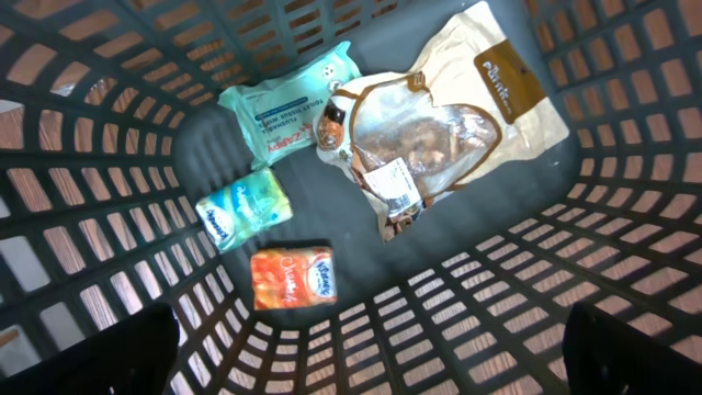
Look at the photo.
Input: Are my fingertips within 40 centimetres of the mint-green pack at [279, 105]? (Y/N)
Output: Y
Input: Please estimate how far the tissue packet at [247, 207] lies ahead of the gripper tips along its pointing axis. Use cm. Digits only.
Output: 20.5
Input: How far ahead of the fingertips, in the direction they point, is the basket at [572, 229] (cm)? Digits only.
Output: 18.3
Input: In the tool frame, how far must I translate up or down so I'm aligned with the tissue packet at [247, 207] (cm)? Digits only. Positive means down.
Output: 7.2
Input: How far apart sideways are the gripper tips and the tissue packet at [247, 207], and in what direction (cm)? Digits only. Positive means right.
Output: -9.2
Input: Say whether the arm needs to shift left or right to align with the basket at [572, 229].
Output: right
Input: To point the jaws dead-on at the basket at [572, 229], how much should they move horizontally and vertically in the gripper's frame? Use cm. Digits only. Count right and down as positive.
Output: [18.3, 8.1]
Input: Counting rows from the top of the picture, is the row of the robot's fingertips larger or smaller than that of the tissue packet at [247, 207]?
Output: larger
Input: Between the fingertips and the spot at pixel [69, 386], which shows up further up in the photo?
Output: the fingertips
